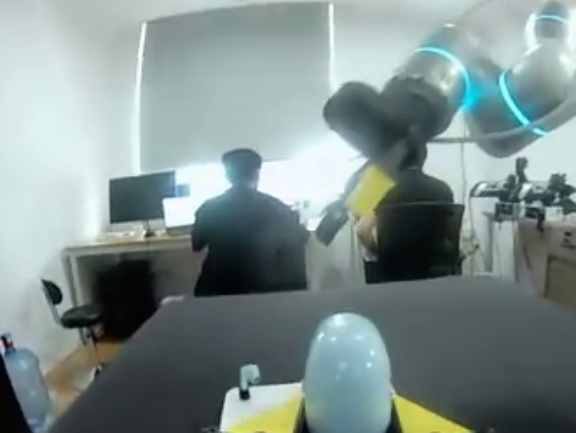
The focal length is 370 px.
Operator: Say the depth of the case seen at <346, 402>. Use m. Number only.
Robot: 0.082
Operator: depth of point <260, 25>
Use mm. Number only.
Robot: 2612
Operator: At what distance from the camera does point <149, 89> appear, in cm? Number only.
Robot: 265.9
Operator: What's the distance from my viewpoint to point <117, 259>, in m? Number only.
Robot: 2.507
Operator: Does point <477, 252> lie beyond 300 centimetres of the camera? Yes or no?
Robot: No.
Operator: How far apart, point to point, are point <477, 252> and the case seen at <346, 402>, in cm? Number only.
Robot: 289.7
